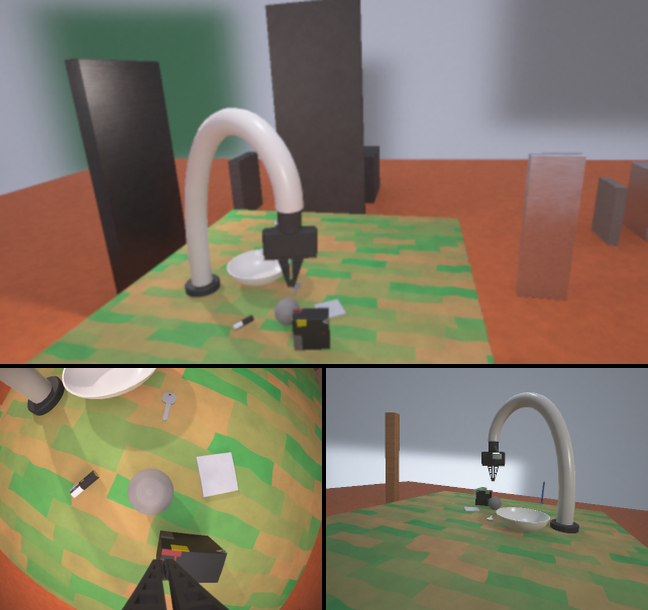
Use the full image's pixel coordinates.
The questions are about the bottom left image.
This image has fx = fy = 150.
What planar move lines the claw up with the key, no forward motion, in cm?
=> Correction is 2.0 cm to the right and 17.2 cm up.
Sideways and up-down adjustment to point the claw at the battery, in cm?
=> 10.3 cm to the left and 4.6 cm up, roughly.
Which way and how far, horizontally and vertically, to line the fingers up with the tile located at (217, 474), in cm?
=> Needs 8.9 cm to the right and 6.0 cm up to point at the tile located at (217, 474).
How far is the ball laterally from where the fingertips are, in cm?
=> Close to 0.8 cm to the left.
